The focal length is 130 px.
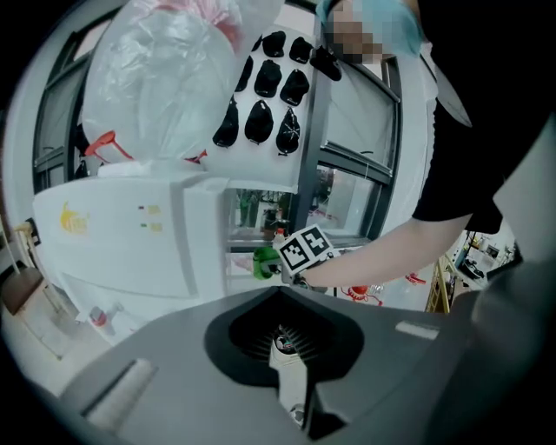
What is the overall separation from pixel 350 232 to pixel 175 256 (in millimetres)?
1341

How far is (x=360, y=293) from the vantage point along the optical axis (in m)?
0.436

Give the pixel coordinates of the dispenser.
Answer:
(130,243)

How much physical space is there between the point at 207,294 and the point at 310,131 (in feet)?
2.622

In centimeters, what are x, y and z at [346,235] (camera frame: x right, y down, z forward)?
(64.6, 13.3, 114.1)

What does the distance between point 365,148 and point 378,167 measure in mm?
193

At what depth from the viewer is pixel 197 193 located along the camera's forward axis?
78 mm

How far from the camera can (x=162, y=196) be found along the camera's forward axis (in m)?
0.067

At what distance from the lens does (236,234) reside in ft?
2.976

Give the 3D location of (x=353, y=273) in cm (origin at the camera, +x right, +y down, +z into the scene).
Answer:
(13.4, 9.1, 20.3)

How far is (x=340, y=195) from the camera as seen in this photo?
0.962 m

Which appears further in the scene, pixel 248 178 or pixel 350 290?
pixel 248 178

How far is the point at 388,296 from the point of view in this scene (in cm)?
44.9

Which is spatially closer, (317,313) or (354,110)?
(317,313)

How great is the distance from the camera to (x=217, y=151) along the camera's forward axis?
619 millimetres

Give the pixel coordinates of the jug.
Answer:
[165, 88]

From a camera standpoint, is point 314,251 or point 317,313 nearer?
point 317,313

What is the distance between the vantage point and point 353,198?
1022 millimetres

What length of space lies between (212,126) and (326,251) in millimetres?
297

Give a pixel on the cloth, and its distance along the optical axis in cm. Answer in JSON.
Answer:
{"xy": [263, 262], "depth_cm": 35.0}
